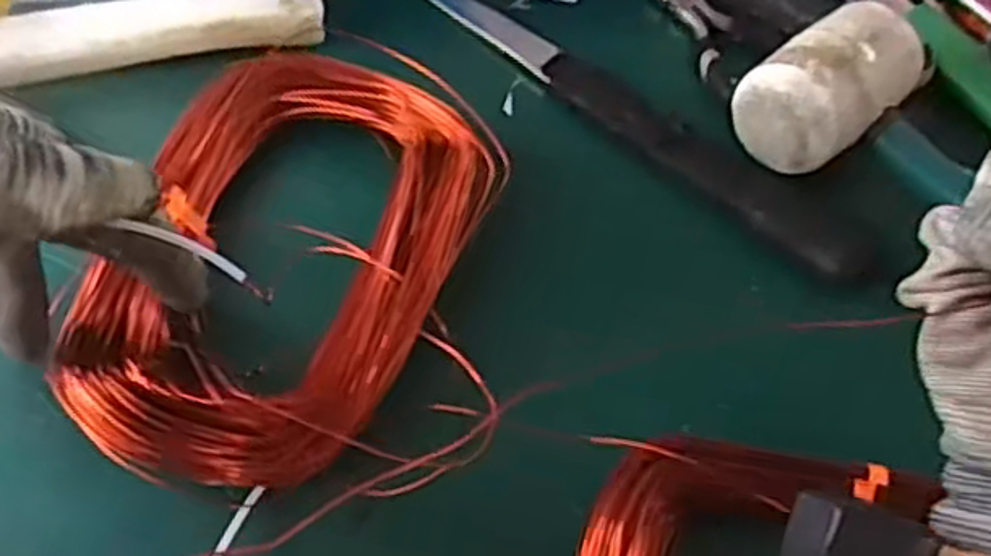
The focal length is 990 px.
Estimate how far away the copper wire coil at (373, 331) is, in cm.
36.1
